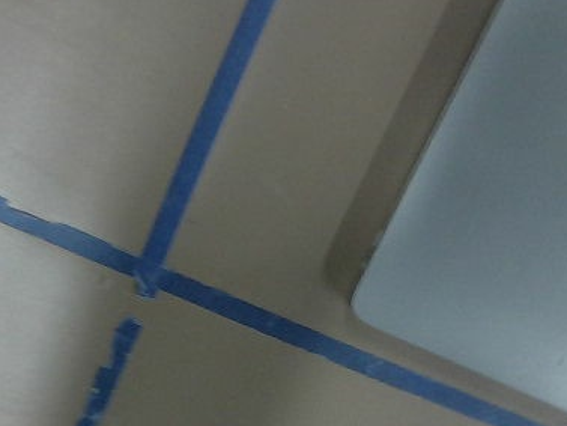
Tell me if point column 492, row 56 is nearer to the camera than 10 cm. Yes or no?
No
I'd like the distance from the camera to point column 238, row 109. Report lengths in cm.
About 28.2 cm
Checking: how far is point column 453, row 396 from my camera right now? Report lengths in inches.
About 12.4 in
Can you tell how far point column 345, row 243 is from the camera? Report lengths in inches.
About 11.7 in
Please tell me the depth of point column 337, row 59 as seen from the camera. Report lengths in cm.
About 28.2 cm
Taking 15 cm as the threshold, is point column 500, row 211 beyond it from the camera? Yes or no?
Yes
